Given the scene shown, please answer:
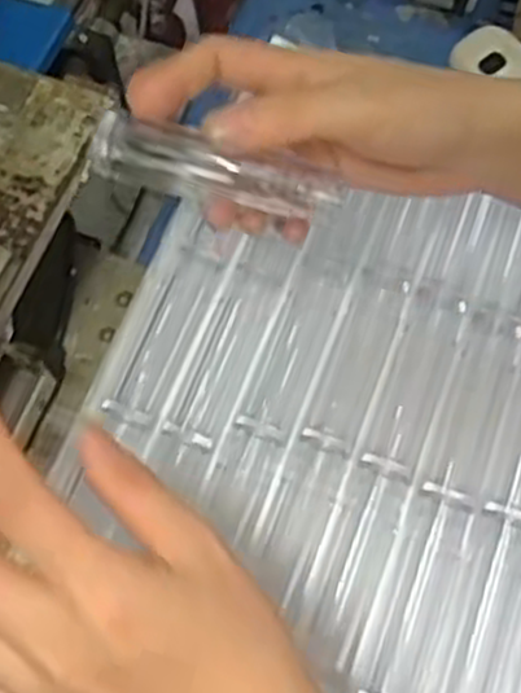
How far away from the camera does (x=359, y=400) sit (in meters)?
0.483

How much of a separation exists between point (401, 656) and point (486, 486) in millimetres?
82

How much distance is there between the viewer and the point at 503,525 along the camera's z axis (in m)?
0.468

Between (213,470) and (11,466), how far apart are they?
0.175m

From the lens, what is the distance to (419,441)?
0.478 meters

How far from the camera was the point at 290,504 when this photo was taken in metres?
0.465

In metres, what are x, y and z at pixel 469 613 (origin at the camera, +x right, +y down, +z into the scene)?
(0.089, 0.111, 0.458)

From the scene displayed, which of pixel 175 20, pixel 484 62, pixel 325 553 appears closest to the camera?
pixel 325 553

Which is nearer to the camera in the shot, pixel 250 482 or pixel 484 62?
pixel 250 482

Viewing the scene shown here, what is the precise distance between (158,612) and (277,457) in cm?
17.6

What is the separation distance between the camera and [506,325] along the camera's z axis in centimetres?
49.4

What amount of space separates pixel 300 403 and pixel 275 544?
64mm

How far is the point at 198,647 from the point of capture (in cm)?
30.3

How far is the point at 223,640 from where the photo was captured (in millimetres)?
308

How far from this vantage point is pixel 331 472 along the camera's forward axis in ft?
1.543

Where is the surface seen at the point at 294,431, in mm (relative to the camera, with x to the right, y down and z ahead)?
(15, 38, 475)

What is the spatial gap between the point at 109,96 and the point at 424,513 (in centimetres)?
23.0

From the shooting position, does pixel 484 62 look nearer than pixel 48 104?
No

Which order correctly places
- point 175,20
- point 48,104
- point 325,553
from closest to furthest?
point 48,104 → point 325,553 → point 175,20

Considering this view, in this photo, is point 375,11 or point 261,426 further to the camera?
point 375,11

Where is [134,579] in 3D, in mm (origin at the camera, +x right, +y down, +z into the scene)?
(-37, 65, 301)

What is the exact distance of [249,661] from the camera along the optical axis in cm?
31.0

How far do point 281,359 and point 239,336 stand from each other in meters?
0.024
